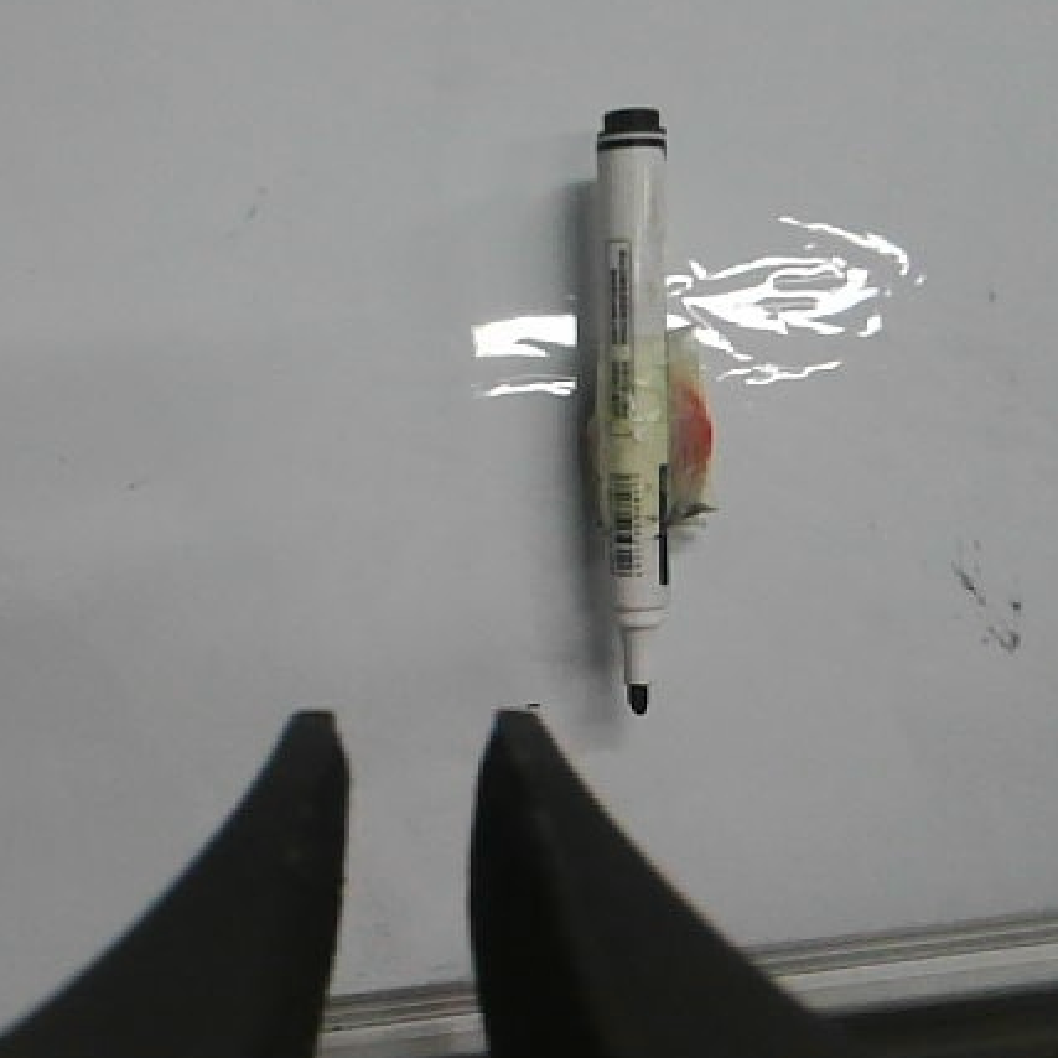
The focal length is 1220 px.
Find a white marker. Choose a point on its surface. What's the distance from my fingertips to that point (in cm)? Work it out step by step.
Where the fingertips would meet: pixel (408, 798), depth ≈ 11.6 cm
White marker: pixel (628, 251), depth ≈ 27.0 cm
Forward = object depth − fingertip depth = 27.0 − 11.6 = 15.4 cm
Right of the fingertips ≈ 4.8 cm
Down from the fingertips ≈ -7.7 cm
Straight-line distance = √(forward² + right² + down²) = √(15.4² + 4.8² + (-7.7)²) = 17.9 cm
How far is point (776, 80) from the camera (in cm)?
29.0
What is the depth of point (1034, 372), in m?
0.296
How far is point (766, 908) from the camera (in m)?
0.308
